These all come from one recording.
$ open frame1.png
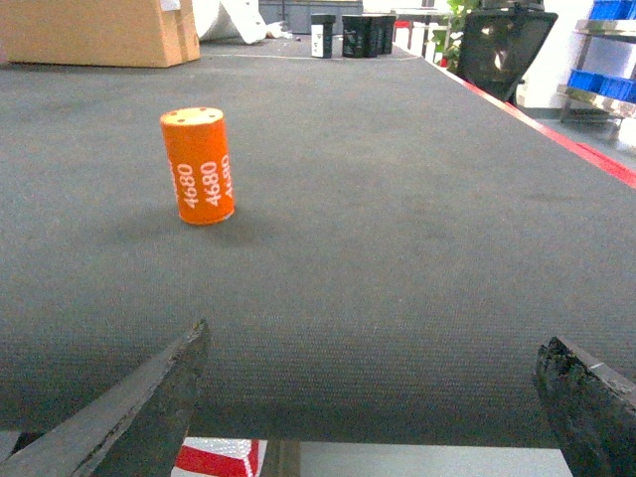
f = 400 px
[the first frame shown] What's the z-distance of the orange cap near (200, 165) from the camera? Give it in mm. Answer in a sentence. The distance between the lens and the orange cap near (200, 165) is 298 millimetres.
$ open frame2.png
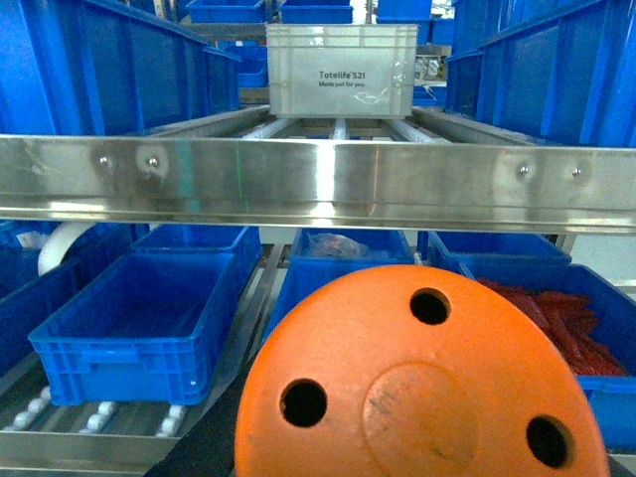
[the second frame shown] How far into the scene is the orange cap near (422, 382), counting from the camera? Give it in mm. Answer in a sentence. In camera coordinates, the orange cap near (422, 382) has a depth of 75 millimetres.
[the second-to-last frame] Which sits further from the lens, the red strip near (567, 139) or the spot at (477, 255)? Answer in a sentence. In terms of distance to the camera, between the spot at (477, 255) and the red strip near (567, 139) the larger belongs to the red strip near (567, 139).
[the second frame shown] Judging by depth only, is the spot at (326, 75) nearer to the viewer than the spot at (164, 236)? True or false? true
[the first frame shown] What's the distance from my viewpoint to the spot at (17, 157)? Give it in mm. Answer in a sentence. The z-distance from the camera to the spot at (17, 157) is 454 millimetres.
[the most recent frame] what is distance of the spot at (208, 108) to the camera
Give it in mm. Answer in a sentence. The z-distance from the camera to the spot at (208, 108) is 853 millimetres.
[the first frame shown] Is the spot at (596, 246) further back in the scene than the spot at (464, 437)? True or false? true
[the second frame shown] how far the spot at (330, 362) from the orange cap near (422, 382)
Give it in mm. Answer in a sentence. Measured point to point, the spot at (330, 362) and the orange cap near (422, 382) are 18 millimetres apart.
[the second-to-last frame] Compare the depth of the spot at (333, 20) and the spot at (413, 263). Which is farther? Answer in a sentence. Comparing the spot at (413, 263) and the spot at (333, 20), the more distant object is the spot at (333, 20).
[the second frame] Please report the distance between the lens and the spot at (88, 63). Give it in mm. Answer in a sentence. The distance from the camera to the spot at (88, 63) is 445 millimetres.
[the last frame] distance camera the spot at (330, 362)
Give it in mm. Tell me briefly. The spot at (330, 362) sits 79 millimetres from the camera.
